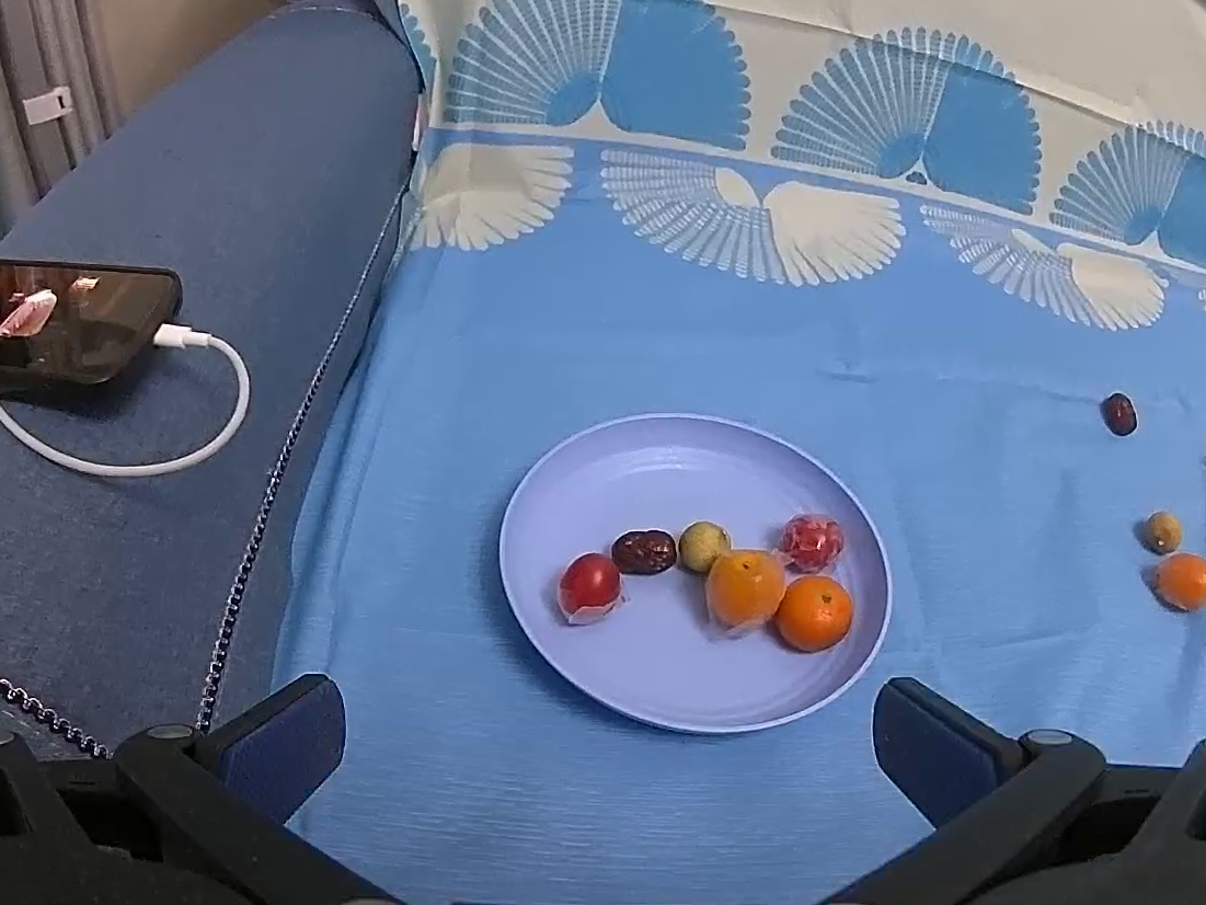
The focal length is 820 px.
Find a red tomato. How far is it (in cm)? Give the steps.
Position in the image: (588, 583)
Endpoints: (589, 553), (589, 622)
Apparent span = 622 - 553 = 69 px
True span: about 3.3 cm
Distance from the camera = focal length * true span / apparent span = 820 * 3.3 / 69 = 39.2 cm
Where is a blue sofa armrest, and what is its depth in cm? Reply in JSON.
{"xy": [91, 433], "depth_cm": 25.8}
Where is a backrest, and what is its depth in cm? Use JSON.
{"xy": [859, 39], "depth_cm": 62.2}
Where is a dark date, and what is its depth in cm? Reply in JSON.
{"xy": [1120, 414], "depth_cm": 53.1}
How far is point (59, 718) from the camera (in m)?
0.21
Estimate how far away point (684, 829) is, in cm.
32.8
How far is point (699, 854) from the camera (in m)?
0.32
